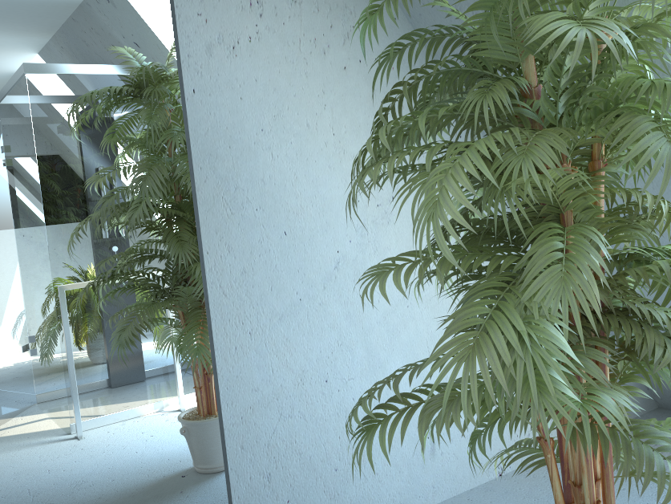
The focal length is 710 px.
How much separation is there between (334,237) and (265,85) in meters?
0.55

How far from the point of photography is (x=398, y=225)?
258cm

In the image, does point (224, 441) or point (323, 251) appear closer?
point (224, 441)

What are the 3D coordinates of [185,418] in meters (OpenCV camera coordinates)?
(-0.45, 0.50, 2.16)

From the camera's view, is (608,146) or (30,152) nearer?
(608,146)

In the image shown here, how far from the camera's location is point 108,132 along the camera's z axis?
204 centimetres

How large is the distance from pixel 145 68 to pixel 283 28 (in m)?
0.49

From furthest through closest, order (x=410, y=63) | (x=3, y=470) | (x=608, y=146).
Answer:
1. (x=3, y=470)
2. (x=410, y=63)
3. (x=608, y=146)

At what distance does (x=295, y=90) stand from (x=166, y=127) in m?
0.46

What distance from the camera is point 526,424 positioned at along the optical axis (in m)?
1.51

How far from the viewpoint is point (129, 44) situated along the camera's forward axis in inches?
81.3

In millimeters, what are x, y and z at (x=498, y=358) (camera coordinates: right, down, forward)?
(263, 172, 1146)

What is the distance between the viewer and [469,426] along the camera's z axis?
2767 mm

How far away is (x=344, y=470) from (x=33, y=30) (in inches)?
65.8

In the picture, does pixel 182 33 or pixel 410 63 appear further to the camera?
pixel 182 33

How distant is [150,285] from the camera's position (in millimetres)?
2101

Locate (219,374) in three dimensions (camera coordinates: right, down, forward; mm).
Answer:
(-356, 375, 2202)

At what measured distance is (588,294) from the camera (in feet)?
3.86

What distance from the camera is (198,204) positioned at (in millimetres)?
2163

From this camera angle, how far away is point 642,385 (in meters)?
3.38

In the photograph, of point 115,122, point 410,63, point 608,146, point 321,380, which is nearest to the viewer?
point 608,146

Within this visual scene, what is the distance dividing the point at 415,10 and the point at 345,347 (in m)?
1.23

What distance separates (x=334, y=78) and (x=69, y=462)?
145 cm
